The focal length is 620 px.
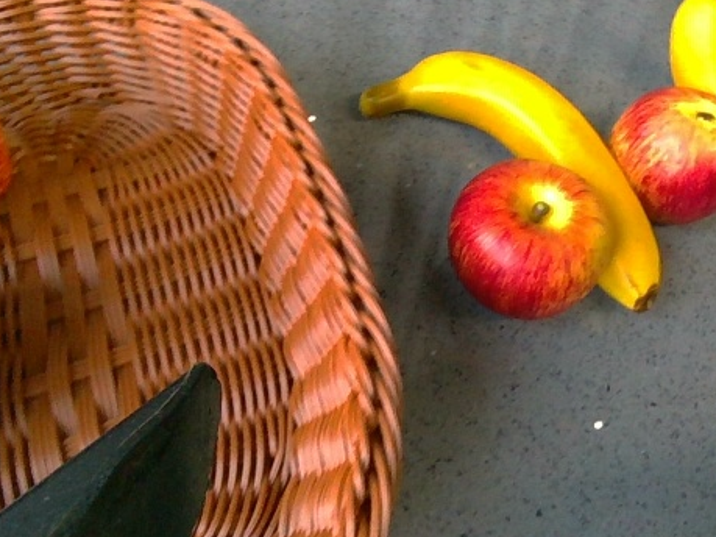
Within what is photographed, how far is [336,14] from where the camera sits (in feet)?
1.320

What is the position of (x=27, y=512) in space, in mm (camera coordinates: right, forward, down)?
(-35, 70, 26)

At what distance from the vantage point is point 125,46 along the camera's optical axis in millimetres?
312

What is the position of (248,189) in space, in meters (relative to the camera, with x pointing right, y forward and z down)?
(-0.050, 0.293, -0.037)

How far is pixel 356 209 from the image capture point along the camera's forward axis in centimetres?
32.8

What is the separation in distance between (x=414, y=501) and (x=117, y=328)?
0.468 ft

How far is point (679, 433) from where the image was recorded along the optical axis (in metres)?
0.278

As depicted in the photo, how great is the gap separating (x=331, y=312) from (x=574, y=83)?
252 millimetres

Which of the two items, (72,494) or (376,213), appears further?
(376,213)

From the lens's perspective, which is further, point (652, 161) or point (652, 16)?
point (652, 16)

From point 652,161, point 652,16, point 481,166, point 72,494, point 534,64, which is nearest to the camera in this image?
point 72,494

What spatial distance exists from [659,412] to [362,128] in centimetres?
21.5

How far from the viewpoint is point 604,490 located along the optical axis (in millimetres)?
265

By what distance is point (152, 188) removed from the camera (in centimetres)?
30.2

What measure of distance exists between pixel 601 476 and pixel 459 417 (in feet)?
0.221

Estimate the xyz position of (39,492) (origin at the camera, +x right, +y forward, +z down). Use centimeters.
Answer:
(-3.5, 7.3, 2.5)

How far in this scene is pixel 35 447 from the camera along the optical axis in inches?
9.57

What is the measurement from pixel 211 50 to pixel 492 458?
8.74 inches

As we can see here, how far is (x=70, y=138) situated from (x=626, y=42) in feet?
1.141

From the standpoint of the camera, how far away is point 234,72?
0.932 ft

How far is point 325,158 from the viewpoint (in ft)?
0.827

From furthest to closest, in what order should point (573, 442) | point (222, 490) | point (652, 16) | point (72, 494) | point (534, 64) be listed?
point (652, 16) → point (534, 64) → point (573, 442) → point (222, 490) → point (72, 494)

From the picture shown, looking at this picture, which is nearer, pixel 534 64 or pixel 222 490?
pixel 222 490
